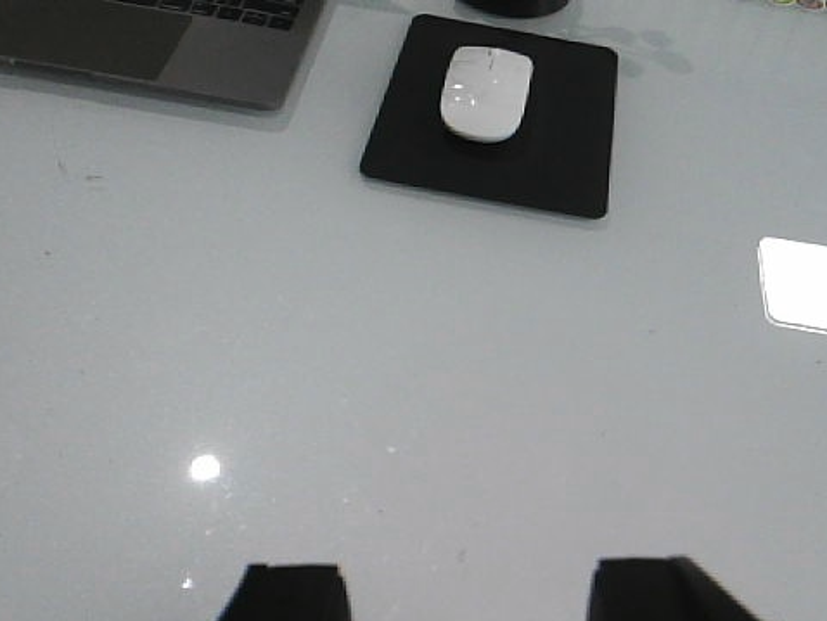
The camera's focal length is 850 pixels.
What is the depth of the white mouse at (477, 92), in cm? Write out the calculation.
Physical size ≈ 5.7 cm
Edge pixels: (443, 85), (524, 102)
Size in the image = √((524 - 443)² + (102 - 85)²) = 83 px
Depth = focal length × physical size / size in the image = 850 × 5.7 / 83 = 58.4 cm
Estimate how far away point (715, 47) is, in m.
0.698
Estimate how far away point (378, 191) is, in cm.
54.7
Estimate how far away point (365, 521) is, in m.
0.403
